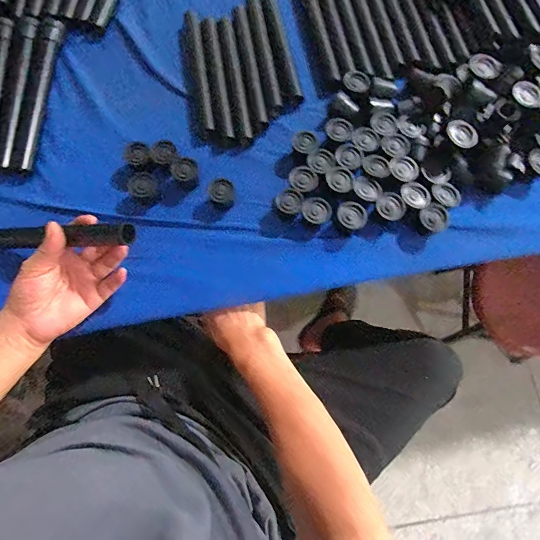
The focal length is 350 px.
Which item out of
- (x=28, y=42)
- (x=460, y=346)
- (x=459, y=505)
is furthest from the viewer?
(x=460, y=346)

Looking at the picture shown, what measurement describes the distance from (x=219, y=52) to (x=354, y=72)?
0.200 meters

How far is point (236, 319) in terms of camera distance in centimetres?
44.7

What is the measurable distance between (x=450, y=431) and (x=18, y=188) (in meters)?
1.358

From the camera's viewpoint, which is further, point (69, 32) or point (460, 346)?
point (460, 346)

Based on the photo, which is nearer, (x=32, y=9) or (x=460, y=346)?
(x=32, y=9)

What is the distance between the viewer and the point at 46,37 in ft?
1.688

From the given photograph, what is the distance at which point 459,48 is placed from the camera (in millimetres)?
525

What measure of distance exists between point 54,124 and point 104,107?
0.236 ft

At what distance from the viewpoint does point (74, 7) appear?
0.543m

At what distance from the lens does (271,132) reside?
49.7 cm

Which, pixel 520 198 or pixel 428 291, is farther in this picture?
pixel 428 291

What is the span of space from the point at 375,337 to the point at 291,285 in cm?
19.9

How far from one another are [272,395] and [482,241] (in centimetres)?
33.9

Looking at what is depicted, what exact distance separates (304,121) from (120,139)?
25.1cm

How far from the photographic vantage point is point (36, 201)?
0.464 m

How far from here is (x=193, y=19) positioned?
55.3 centimetres

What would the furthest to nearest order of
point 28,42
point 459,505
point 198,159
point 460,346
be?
point 460,346
point 459,505
point 28,42
point 198,159

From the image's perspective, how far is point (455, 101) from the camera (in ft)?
1.570

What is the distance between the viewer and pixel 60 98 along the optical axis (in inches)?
19.96

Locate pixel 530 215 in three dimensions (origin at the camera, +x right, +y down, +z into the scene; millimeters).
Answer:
(347, -73, 472)

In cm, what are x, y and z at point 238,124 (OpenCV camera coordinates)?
(-4.3, -20.3, 49.3)

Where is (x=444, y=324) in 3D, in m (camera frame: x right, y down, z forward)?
(0.544, 0.168, 1.102)
